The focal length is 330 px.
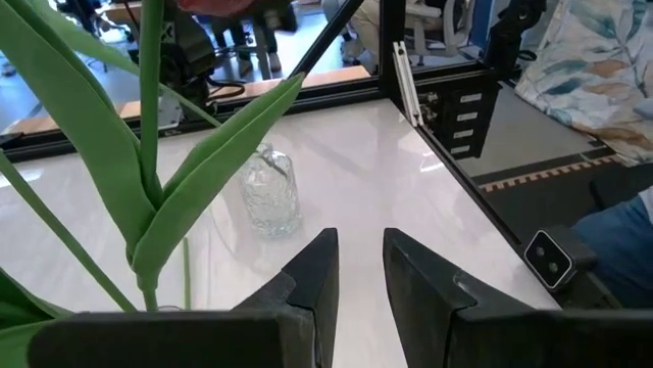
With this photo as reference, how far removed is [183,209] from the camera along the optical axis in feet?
0.370

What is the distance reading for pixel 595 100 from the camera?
203.8 cm

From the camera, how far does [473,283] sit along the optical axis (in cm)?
6.8

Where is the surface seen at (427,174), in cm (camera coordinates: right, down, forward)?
(13.8, -1.9, 47.0)

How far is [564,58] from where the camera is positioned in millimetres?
2190

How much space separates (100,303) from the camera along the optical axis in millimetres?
344

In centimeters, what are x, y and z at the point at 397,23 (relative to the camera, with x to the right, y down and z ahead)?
(11.6, -28.1, 56.2)

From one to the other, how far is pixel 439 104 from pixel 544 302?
46.9 centimetres

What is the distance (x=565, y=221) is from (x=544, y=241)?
148.4 cm

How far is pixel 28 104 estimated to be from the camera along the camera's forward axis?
280.2cm

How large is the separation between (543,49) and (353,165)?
2554 millimetres

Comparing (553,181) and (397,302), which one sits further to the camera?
(553,181)

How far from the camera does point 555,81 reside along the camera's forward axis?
227.8 centimetres

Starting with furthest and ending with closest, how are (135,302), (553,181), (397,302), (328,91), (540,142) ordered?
(540,142) > (553,181) > (328,91) > (135,302) > (397,302)

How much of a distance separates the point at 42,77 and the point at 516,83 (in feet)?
10.105

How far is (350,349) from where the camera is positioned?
0.292 metres

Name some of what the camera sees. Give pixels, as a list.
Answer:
- clear vase (270, 194)

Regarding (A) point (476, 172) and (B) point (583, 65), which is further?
(B) point (583, 65)
